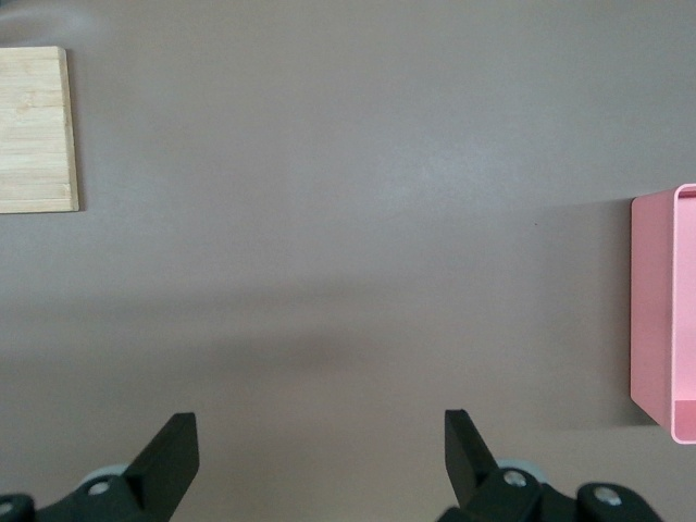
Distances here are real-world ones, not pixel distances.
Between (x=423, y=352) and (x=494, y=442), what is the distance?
0.579ft

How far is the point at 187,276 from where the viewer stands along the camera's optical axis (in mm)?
645

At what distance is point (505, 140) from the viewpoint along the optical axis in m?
0.593

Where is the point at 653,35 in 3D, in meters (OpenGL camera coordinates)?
(0.410, 0.308, -0.566)

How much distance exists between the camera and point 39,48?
0.611 m

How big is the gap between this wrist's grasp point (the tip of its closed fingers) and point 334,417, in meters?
0.519

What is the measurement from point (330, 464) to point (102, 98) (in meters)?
0.660

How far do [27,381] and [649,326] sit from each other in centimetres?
93.9

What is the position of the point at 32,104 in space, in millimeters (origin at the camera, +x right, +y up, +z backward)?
(-473, 235, -620)

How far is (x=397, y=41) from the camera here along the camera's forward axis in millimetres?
589

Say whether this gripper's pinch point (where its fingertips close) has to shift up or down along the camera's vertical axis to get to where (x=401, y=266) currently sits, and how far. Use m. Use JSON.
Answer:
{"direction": "up", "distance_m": 0.053}

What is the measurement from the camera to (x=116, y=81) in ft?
2.039

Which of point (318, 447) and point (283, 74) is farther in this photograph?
point (318, 447)

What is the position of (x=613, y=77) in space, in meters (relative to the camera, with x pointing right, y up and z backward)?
(0.363, 0.255, -0.575)

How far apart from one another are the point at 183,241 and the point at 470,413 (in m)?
0.508

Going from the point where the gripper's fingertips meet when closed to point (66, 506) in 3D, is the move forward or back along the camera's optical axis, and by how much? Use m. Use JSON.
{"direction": "back", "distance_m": 0.063}

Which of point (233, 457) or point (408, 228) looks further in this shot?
point (233, 457)

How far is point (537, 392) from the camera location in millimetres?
626

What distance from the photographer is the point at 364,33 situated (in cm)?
59.1

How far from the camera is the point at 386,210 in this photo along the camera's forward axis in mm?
614

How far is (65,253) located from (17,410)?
10.94 inches

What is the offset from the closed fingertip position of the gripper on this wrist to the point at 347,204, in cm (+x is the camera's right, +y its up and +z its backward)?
(0.6, 14.4, -45.3)

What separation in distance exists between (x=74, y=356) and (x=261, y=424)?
321mm

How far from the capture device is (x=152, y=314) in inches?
25.77
